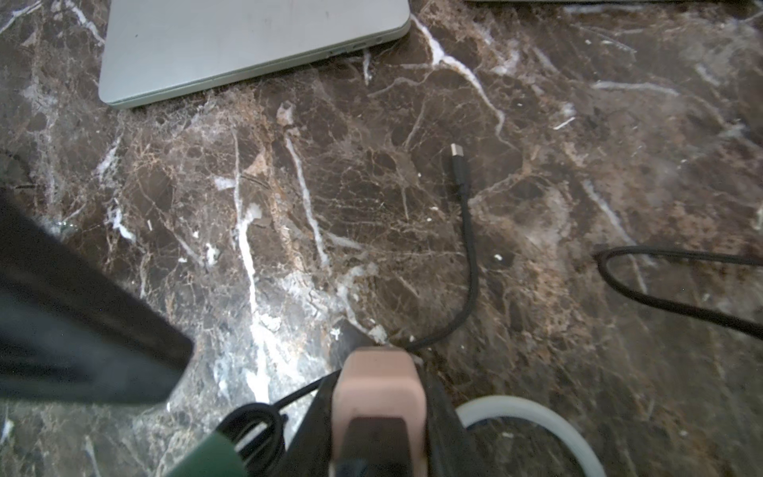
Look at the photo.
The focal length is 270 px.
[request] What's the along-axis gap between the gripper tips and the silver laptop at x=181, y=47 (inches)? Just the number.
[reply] 5.9
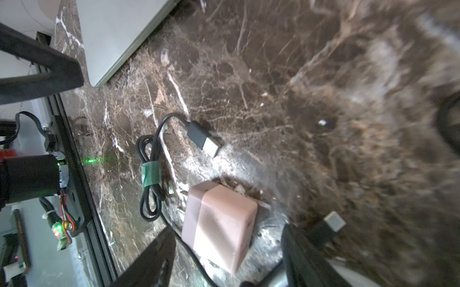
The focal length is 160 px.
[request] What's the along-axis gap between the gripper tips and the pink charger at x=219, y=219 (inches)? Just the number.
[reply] 0.3
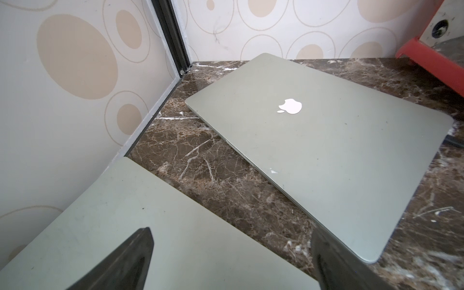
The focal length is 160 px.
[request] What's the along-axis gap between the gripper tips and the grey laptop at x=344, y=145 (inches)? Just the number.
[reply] 4.2
